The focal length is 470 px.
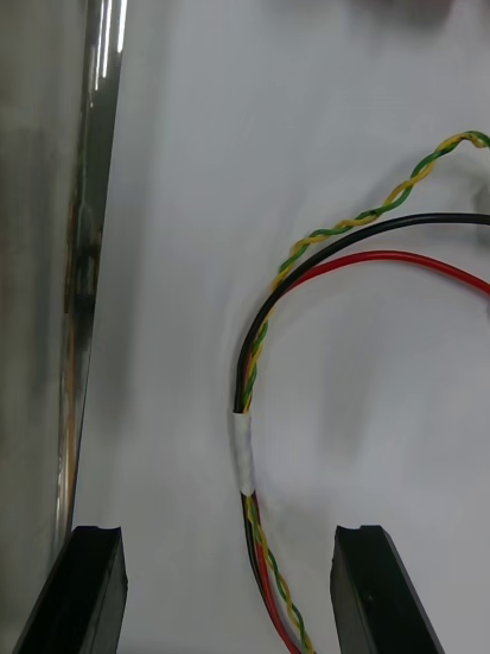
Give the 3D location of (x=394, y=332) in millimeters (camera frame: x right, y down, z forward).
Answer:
(34, 1, 107)

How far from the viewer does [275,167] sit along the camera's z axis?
0.097 m

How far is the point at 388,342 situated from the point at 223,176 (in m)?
0.052

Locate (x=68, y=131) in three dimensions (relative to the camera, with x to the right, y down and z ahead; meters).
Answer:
(-0.034, -0.038, 0.089)

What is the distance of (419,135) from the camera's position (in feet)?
0.304

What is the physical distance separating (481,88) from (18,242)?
9.3 centimetres

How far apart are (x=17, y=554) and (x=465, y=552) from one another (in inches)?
4.56

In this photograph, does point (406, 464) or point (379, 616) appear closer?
point (379, 616)

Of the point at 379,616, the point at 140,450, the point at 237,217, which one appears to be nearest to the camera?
the point at 379,616

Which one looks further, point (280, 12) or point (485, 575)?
point (485, 575)

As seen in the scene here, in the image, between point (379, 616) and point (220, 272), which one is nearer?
point (379, 616)

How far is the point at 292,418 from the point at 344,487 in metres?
0.024

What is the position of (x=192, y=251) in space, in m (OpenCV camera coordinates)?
(-0.012, -0.017, 0.104)

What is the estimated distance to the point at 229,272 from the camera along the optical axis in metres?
0.105

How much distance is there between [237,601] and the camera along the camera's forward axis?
0.138 metres

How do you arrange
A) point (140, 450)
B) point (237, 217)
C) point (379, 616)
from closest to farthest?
point (379, 616) → point (237, 217) → point (140, 450)

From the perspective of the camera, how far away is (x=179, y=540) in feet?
0.433

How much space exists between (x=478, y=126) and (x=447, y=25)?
19mm

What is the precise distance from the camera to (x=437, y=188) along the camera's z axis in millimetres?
96

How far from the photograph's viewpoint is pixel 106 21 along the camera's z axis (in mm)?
88

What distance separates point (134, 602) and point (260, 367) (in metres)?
0.087

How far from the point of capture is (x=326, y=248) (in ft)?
0.331

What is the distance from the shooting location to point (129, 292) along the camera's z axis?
0.108 m
